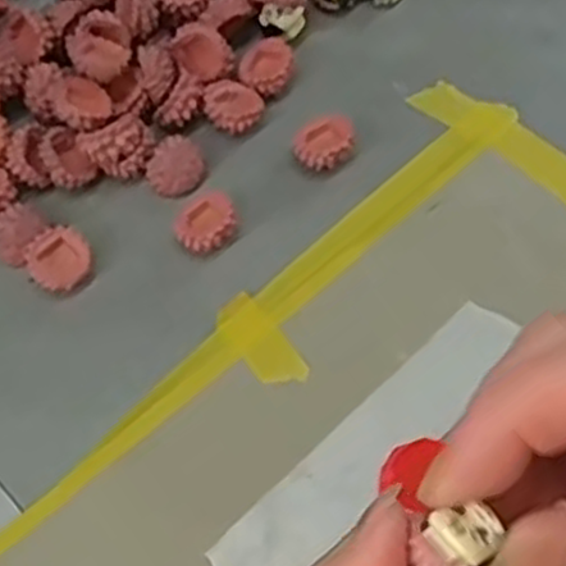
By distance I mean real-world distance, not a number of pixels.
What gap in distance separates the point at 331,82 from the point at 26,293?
0.426 ft

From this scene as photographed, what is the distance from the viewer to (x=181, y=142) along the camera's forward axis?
0.308 meters

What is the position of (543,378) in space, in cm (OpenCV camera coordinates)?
(5.2, 1.9, 18.3)

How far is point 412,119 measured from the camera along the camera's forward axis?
32.5 cm

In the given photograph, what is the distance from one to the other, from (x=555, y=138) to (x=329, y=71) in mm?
82

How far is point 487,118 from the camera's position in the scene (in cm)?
32.5

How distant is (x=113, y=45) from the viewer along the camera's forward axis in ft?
1.042

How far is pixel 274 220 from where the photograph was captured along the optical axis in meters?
0.304

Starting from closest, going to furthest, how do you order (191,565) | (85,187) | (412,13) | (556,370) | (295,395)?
(556,370), (191,565), (295,395), (85,187), (412,13)

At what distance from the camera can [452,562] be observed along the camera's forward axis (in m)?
0.183

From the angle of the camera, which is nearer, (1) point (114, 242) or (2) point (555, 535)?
(2) point (555, 535)

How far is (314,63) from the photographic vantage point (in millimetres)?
336

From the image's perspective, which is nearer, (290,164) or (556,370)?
(556,370)

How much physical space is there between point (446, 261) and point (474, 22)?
0.104 meters

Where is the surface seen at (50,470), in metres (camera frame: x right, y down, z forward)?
(-0.069, 0.056, 0.266)

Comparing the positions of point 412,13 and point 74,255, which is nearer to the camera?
point 74,255

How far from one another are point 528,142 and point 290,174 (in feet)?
0.268

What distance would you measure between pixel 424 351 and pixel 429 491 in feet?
0.318

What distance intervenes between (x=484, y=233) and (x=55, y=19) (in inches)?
6.45

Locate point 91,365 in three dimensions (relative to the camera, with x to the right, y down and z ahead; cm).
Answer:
(-6.0, 2.6, 28.2)

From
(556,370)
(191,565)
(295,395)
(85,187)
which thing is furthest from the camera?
(85,187)

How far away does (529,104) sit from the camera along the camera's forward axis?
0.329m

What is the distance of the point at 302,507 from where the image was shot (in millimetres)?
260
